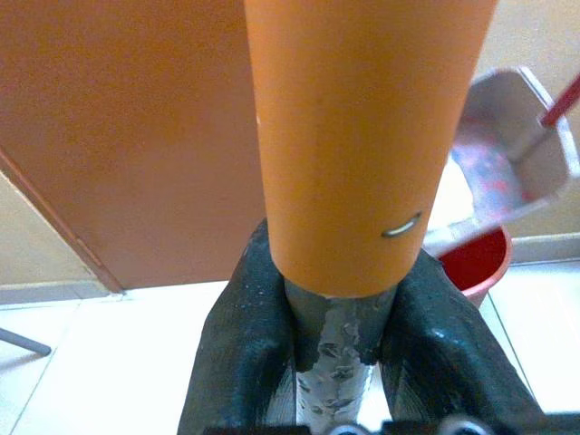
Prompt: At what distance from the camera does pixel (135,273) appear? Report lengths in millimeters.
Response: 1003 mm or so.

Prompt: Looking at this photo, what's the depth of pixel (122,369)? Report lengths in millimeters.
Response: The camera is 887 mm from pixel (122,369).

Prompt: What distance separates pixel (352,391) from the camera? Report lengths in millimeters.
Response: Roughly 87 mm.

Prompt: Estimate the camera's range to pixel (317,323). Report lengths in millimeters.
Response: Close to 66 mm.

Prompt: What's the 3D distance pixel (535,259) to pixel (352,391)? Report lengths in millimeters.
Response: It comes to 1020 mm.

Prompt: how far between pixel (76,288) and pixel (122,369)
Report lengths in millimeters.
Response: roughly 297 mm

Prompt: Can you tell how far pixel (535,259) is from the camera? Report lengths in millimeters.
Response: I'd say 918 mm.

